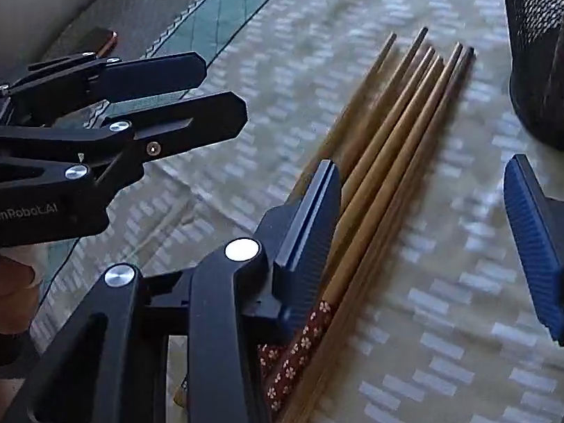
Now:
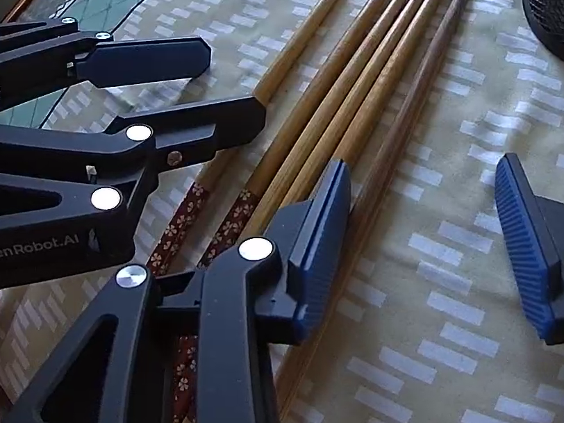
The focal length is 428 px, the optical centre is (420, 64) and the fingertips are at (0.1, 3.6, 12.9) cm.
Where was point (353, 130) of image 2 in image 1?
[366, 208]
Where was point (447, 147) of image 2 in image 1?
[440, 220]
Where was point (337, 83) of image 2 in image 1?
[356, 169]
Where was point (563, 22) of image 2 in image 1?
[538, 108]
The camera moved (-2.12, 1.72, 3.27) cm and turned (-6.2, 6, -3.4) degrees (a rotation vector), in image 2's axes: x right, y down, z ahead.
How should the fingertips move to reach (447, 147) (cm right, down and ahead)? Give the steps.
Match in image 1: (440, 220)
Lens distortion: small
With the camera's turn undone = (440, 220) rotated by (6.2, -6, 3.4) degrees = (388, 169)
Disparity in x = 388 - 447 = -59 px
Pixels from centre = 388 - 420 = -32 px
Depth = (focal length * move right - pixels from centre * move ahead) / disparity = (428 * (-2.12) - (-32) * 3.27) / (-59) = (-907.36 - (-104.64)) / (-59) = -802.72 / (-59) = 13.6 cm
Right of the camera = (x - centre x) * depth / focal length = (447 - 420) * 13.6 / 428 = 0.9 cm
Down from the camera = (y - centre y) * depth / focal length = (147 - 64) * 13.6 / 428 = 2.6 cm
From the fingertips = (right, down, depth) - fingertips = (0.9, 2.6, 13.6) - (0.1, 3.6, 12.9) = (0.8, -1.0, 0.7) cm
Between the fingers? maybe
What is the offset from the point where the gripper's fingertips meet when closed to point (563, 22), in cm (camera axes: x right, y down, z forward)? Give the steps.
Match in image 1: (538, 108)
Lens distortion: small
With the camera's turn undone = (538, 108) rotated by (6.2, -6, 3.4) degrees = (489, 66)
Disparity in x = 489 - 563 = -74 px
Pixels from centre = 489 - 420 = 69 px
Depth = (focal length * move right - pixels from centre * move ahead) / disparity = (428 * (-2.12) - 69 * 3.27) / (-74) = (-907.36 - 225.63) / (-74) = -1132.99 / (-74) = 15.3 cm
Right of the camera ≈ 5.3 cm
Down from the camera ≈ -1.6 cm
From the fingertips = (right, down, depth) - fingertips = (5.3, -1.6, 15.3) - (0.1, 3.6, 12.9) = (5.2, -5.2, 2.4) cm
Between the fingers? no
